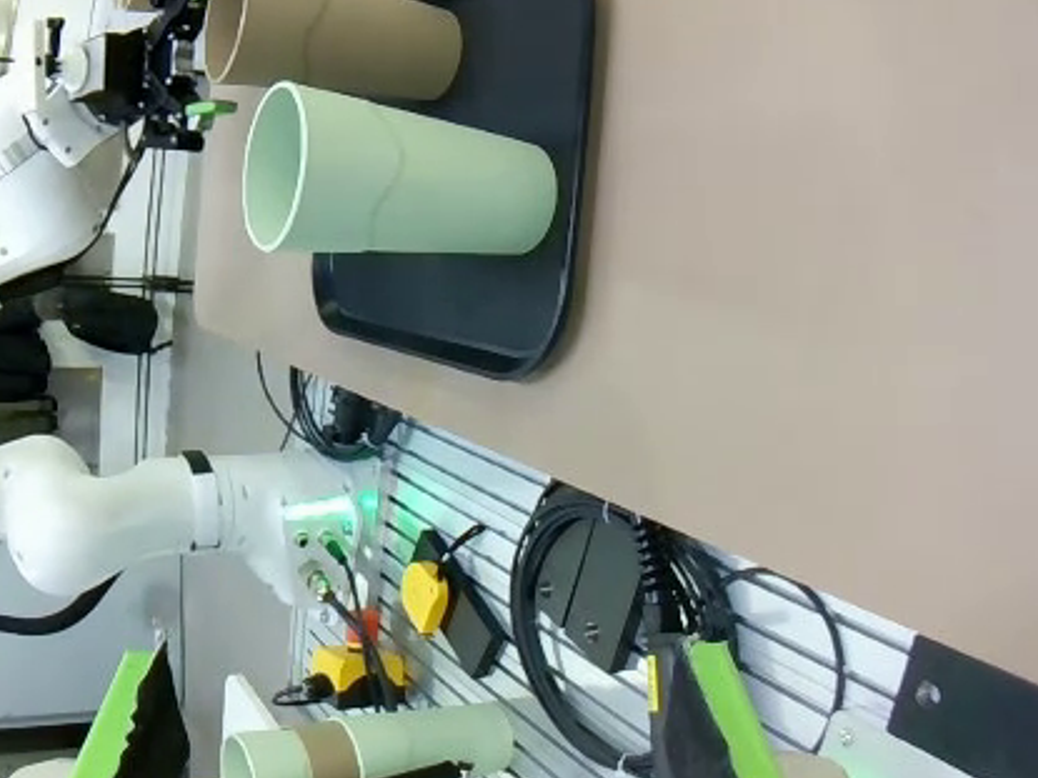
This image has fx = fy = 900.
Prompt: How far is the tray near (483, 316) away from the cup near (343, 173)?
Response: 0.172 meters

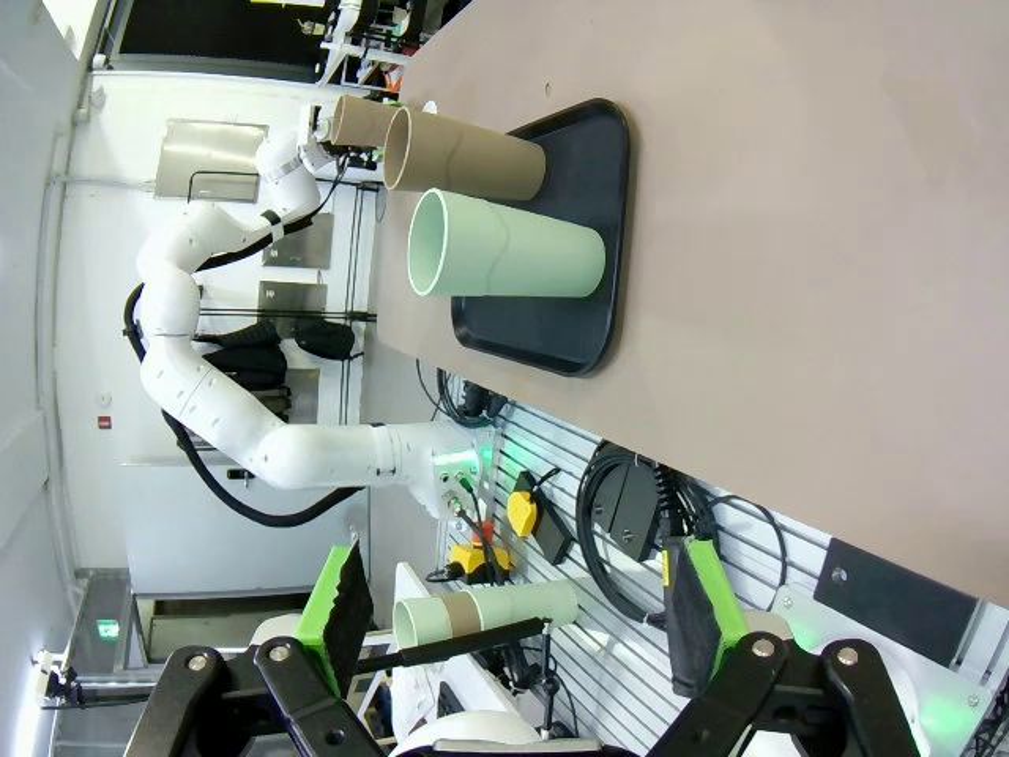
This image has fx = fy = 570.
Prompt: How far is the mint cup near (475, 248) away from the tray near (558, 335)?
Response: 0.168 meters

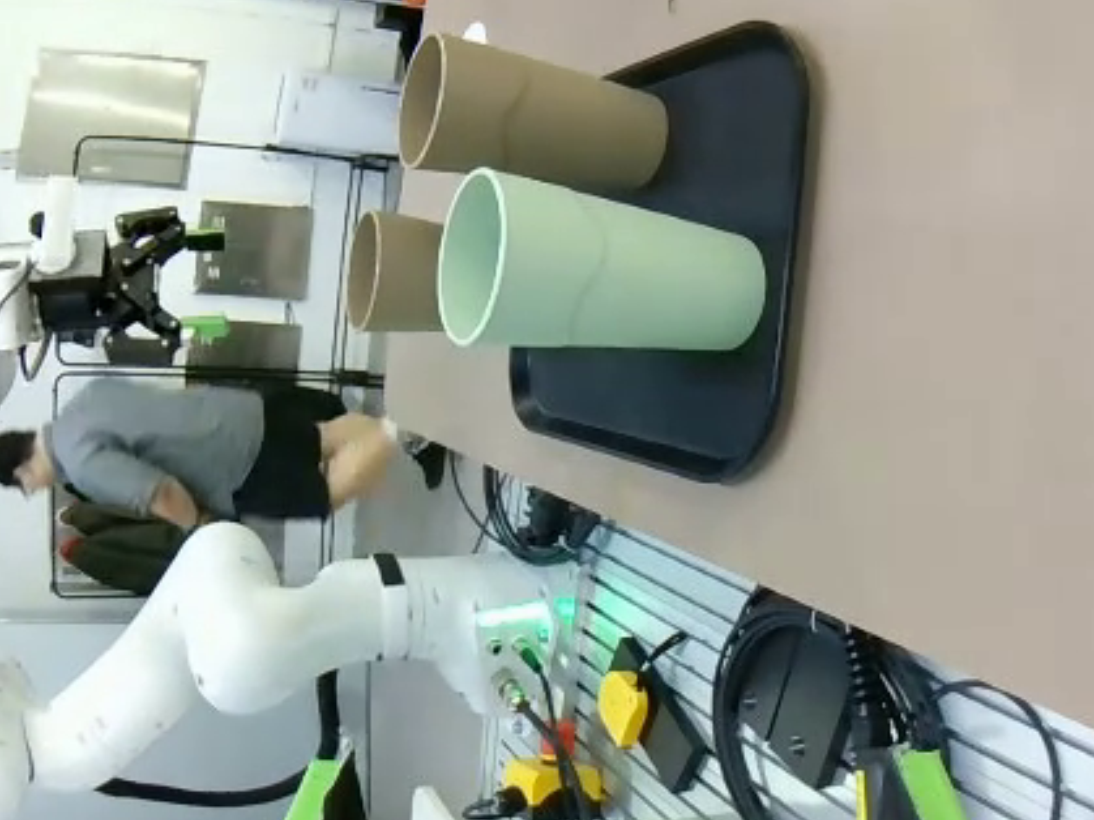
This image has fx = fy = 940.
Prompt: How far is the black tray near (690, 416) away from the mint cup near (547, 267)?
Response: 0.167 meters

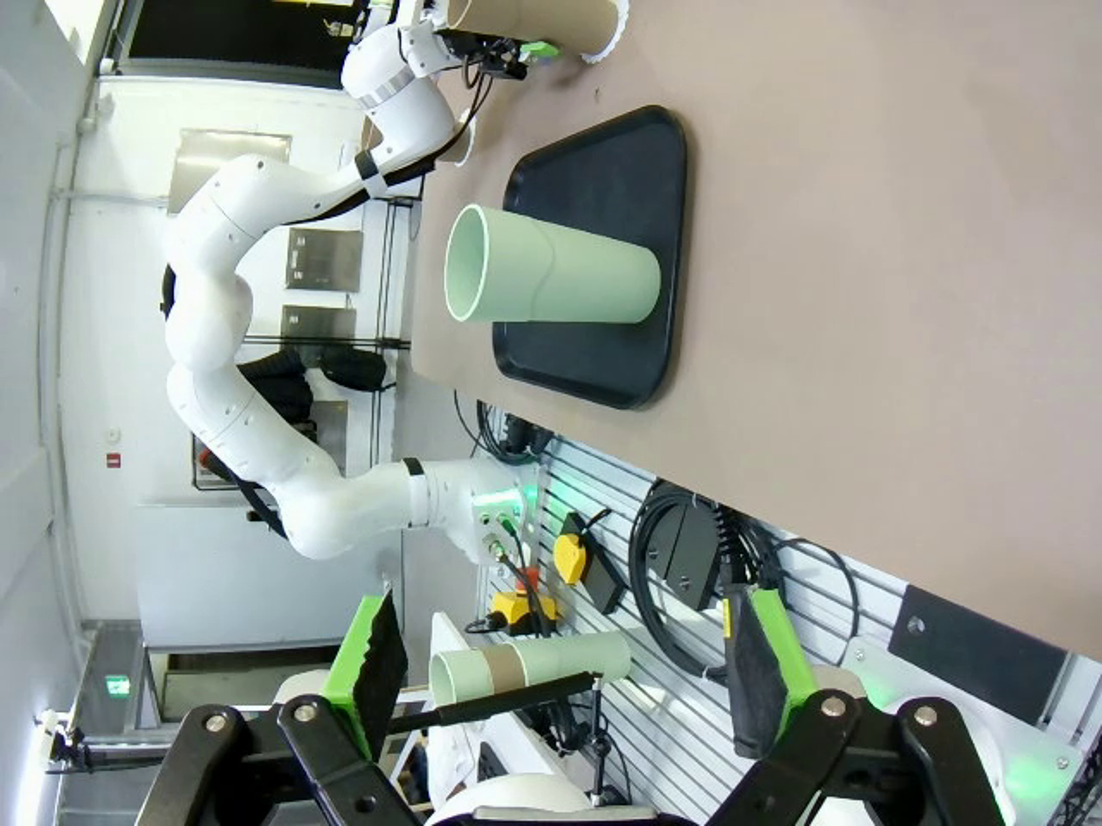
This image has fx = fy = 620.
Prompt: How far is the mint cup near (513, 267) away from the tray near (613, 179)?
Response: 0.196 meters

